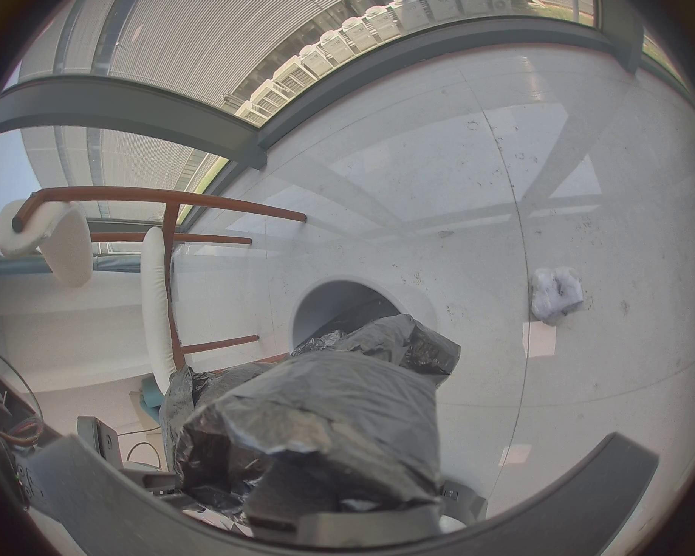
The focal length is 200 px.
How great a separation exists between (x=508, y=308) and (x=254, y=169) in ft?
3.301

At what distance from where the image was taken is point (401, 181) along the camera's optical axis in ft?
1.441

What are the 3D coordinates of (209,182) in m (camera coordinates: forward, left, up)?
(0.986, 0.849, 0.598)

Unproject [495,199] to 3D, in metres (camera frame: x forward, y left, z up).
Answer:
(0.330, -0.305, 0.163)

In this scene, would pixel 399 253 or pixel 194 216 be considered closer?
pixel 399 253

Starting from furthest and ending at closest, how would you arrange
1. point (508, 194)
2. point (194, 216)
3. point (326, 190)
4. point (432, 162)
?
point (194, 216), point (326, 190), point (432, 162), point (508, 194)

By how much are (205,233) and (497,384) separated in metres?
1.619

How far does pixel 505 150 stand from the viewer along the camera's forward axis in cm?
30.3

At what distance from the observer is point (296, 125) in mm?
622

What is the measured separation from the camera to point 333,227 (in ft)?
1.818

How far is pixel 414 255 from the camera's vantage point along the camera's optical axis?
1.422 feet

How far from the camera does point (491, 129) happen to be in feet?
1.022

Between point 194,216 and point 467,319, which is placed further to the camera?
point 194,216

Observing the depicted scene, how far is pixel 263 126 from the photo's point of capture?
0.670 m

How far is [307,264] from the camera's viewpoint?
24.24 inches

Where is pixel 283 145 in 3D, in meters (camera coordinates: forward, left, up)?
(0.675, 0.254, 0.532)

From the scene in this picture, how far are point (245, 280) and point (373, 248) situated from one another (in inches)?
25.51

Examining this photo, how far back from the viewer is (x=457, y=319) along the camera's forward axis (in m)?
0.385

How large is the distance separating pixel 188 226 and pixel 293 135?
1.307m

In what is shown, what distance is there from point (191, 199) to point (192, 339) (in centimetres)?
173.7

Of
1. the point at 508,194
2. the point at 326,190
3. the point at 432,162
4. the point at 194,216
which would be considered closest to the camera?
the point at 508,194

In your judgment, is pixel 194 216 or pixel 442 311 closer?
pixel 442 311

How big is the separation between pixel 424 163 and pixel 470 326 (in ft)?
1.250
